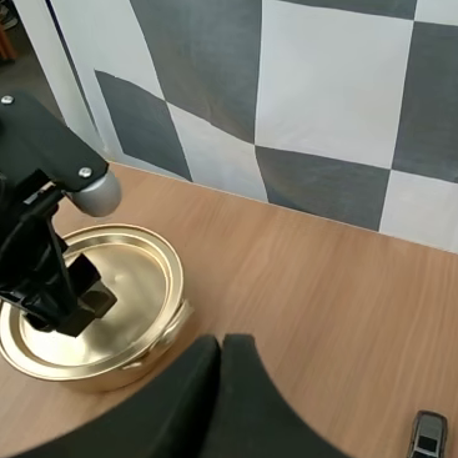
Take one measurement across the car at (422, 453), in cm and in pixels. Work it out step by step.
Real size ≈ 2.6 cm
Edge pixels: (410, 452), (443, 457)
Size in the image = √((443 - 410)² + (457 - 452)²) = 33 px
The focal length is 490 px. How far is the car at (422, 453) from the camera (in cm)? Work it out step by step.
Depth = focal length × real size / size in the image = 490 × 2.6 / 33 = 38.6 cm
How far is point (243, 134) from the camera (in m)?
0.582
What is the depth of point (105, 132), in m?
0.803
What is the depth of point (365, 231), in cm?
56.4
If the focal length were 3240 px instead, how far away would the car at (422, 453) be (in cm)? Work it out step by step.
Depth = focal length × real size / size in the image = 3240 × 2.6 / 33 = 255.3 cm
